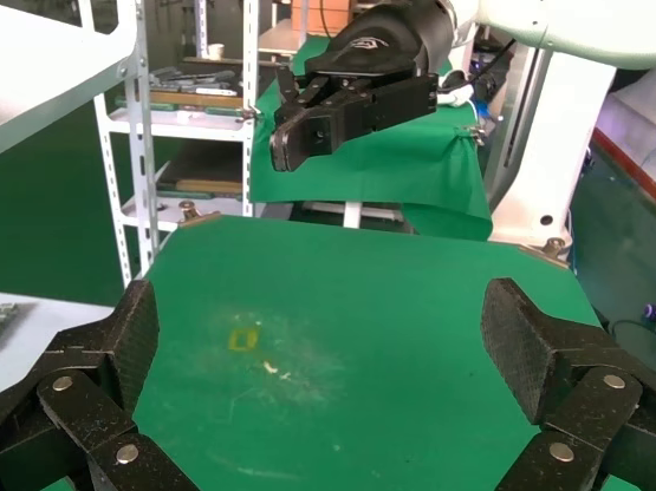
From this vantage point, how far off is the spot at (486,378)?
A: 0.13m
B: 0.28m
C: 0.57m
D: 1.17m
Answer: C
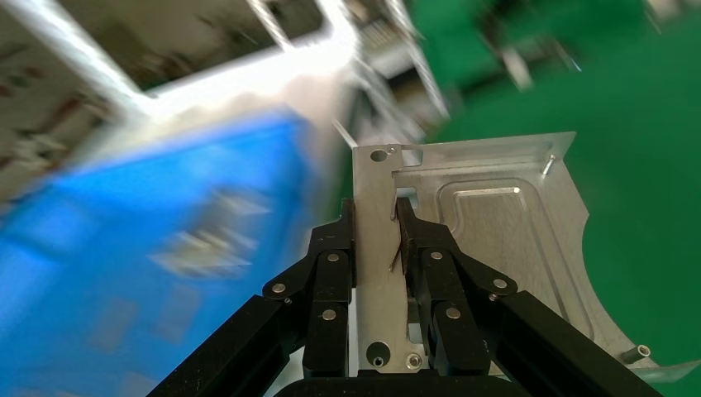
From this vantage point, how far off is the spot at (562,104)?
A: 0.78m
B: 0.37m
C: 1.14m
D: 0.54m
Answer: D
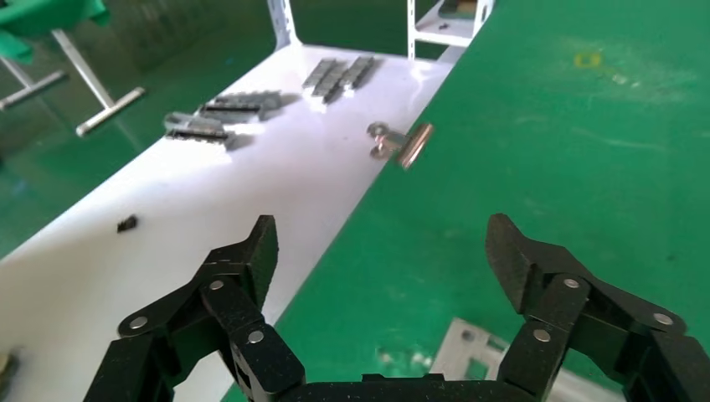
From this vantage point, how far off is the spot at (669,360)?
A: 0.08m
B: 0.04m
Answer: A
